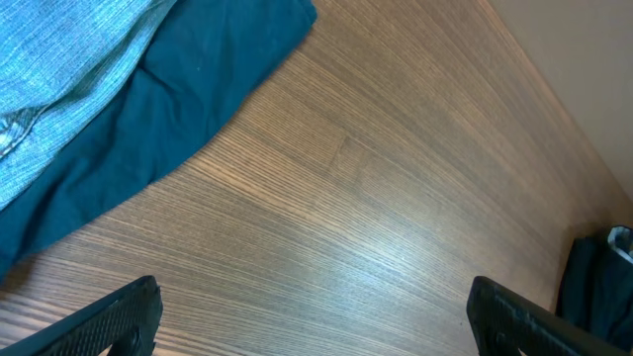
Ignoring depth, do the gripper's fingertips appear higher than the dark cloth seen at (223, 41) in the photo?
No
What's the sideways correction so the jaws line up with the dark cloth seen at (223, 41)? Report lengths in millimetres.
70 millimetres to the left
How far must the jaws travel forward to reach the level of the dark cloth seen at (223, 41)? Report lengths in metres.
About 0.190 metres
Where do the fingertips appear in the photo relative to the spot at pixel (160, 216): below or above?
Below
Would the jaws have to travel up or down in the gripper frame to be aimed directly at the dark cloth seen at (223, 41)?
Up
